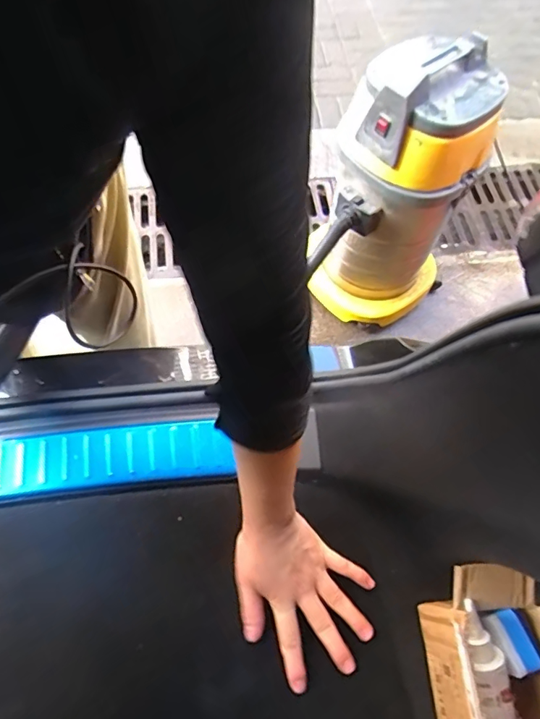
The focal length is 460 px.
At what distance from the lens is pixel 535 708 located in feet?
1.375

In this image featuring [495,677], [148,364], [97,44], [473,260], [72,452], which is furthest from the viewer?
[473,260]

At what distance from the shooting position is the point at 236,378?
0.360 m

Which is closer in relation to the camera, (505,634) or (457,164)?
(505,634)

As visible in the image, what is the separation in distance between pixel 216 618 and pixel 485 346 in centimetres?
38.4

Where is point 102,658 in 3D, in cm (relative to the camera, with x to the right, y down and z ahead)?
(-17.2, 30.7, 47.6)

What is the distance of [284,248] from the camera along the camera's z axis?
0.945 ft

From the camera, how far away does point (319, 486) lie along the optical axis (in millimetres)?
555

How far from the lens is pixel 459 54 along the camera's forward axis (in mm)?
825

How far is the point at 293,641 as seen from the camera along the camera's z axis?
47.1cm

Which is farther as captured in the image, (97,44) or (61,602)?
(61,602)

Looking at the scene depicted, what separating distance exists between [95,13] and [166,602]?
506 mm

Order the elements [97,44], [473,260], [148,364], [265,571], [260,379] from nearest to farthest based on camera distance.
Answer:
[97,44] < [260,379] < [265,571] < [148,364] < [473,260]

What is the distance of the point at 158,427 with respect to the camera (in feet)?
1.832

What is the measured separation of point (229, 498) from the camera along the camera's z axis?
1.735 feet

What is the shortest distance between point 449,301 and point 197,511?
1.206m

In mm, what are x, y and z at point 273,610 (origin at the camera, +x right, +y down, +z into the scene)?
(4, 259, 479)

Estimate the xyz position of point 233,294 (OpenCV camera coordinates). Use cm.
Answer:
(-2.4, -4.3, 30.3)

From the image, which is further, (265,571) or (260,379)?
(265,571)

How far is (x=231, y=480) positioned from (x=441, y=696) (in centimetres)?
29.3

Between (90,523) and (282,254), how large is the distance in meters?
0.402

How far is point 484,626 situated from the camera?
421 millimetres

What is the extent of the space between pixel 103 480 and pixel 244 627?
0.725 ft
